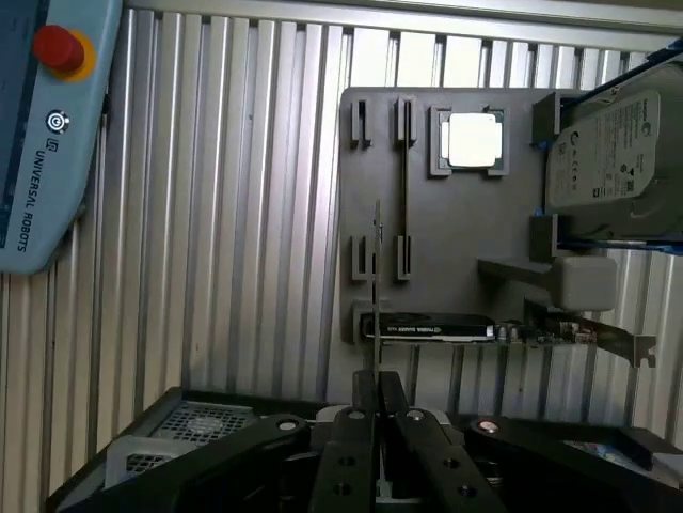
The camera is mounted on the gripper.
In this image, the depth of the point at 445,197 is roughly 353 mm.
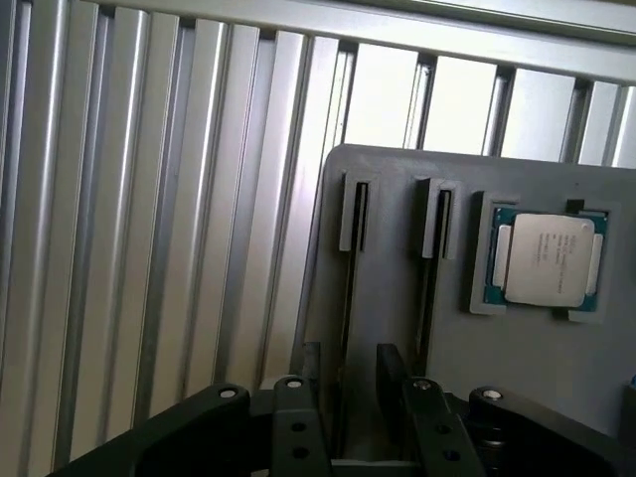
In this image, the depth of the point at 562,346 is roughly 195 mm.
